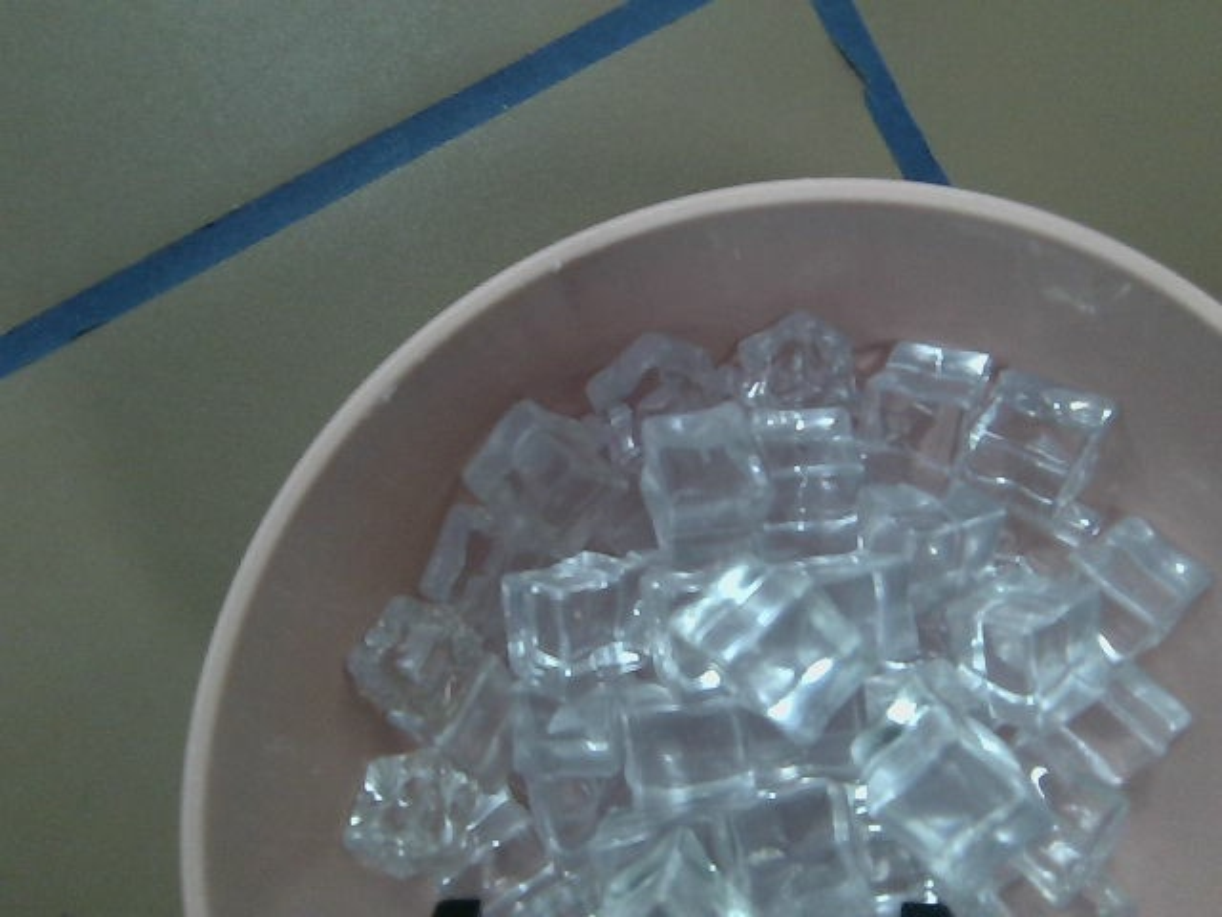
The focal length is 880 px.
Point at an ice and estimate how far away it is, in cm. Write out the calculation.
Pixel: (1148, 581)
Edge pixels: (1089, 544), (1171, 627)
Size in pixels = sqrt((1171 - 1089)**2 + (627 - 544)**2) = 117 px
True size ~ 2.4 cm
Distance from the camera = focal length * true size / size in pixels = 880 * 2.4 / 117 = 18.1 cm
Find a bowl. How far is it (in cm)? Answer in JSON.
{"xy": [892, 258], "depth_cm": 15.4}
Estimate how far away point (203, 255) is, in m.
0.228
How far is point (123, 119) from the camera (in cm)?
22.7
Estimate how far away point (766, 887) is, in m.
0.170
